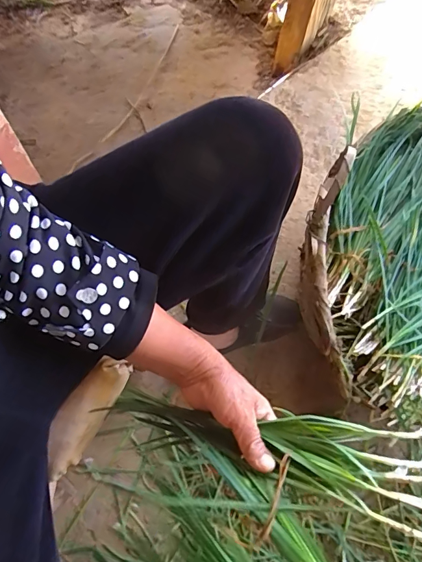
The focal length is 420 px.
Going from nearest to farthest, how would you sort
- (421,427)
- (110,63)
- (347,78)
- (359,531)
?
(421,427) → (359,531) → (347,78) → (110,63)

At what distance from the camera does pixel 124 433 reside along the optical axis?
72.3 cm

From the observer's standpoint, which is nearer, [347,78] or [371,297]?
[371,297]

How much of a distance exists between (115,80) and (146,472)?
1.180m

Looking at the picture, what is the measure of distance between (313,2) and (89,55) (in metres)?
0.748

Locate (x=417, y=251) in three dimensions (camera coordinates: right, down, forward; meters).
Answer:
(0.310, -0.044, 0.627)

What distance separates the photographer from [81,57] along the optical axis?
53.03 inches

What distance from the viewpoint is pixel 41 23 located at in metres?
1.446

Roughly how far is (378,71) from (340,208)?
0.609 metres

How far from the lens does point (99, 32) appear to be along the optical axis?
139.9 cm

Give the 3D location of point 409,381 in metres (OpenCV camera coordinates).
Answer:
(0.264, 0.135, 0.558)

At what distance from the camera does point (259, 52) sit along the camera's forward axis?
4.278 feet

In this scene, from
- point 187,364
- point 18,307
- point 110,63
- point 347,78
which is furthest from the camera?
point 110,63

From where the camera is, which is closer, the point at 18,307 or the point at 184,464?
the point at 18,307

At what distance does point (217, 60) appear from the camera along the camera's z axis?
1333 mm

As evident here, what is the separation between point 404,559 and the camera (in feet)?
2.194

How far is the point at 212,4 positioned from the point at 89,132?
623 millimetres

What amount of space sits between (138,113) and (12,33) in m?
0.546

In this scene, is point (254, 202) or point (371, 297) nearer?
point (254, 202)

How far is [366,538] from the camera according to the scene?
68.4cm

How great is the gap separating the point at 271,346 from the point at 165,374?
39.3cm

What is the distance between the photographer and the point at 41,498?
1.213ft

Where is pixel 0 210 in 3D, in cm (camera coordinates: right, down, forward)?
(-15.8, -5.3, 31.2)
